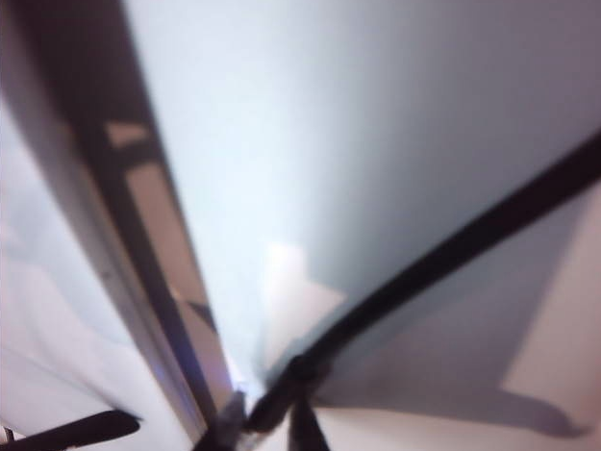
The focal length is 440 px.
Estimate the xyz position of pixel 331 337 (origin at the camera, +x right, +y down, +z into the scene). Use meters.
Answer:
(0.005, 0.020, 0.078)

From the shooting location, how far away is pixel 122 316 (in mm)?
80

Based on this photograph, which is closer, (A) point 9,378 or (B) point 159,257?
(B) point 159,257

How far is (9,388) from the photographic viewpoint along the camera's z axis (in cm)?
17.3

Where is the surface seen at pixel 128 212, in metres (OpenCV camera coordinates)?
(-0.028, -0.002, 0.073)

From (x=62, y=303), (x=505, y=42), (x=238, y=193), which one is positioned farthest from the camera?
(x=62, y=303)

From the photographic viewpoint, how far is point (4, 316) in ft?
0.346

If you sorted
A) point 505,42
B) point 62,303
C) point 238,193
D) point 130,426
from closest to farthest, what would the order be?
point 505,42, point 238,193, point 62,303, point 130,426

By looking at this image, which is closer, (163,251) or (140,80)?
(140,80)

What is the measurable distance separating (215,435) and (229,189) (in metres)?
0.047

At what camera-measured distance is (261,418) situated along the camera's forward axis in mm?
94

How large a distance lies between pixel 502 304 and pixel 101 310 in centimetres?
6.6

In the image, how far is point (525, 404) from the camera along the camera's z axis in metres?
0.070

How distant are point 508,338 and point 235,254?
0.042m

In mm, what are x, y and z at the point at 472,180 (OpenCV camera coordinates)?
(18, -5, 47)

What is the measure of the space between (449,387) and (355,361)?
0.017 m

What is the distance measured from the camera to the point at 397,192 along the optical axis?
0.169 ft

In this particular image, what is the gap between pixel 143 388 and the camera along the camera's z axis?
10.4 cm

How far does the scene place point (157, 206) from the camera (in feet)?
0.227

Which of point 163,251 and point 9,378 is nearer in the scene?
point 163,251

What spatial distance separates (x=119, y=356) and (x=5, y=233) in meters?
0.036

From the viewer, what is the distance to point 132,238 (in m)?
0.078
